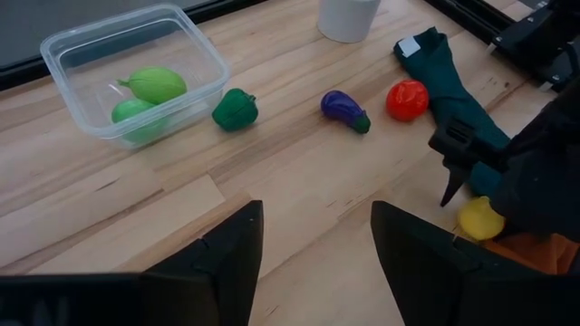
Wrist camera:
> A guess about which side of the yellow lemon at pixel 482,222 the light green fruit at pixel 156,84 is on turned out incorrect. Which side was guessed, right or left?
right
> If the camera were centred on the yellow lemon at pixel 482,222 and should pan to centre the light green fruit at pixel 156,84, which pan direction would be an error, right or left?
right
> If the photo were rotated 90 degrees clockwise, which would be further right: the light green fruit at pixel 156,84 or the yellow lemon at pixel 482,222?
the light green fruit
> If objects in the photo were listed from top to bottom, which of the yellow lemon at pixel 482,222 or the light green fruit at pixel 156,84 would come later?
the yellow lemon
